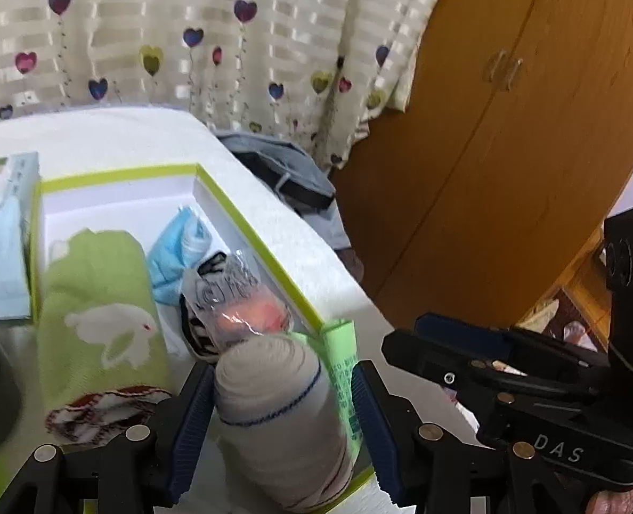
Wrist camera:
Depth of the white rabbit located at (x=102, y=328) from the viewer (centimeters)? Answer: 10.5 centimeters
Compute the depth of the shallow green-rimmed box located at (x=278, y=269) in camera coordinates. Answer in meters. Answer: 0.215 meters
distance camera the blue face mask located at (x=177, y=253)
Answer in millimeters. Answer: 181 millimeters
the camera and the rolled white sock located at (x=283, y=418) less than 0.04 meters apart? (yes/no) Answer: no
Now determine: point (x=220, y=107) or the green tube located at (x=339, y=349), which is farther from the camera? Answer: point (x=220, y=107)
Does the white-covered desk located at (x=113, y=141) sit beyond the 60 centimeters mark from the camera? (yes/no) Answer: no
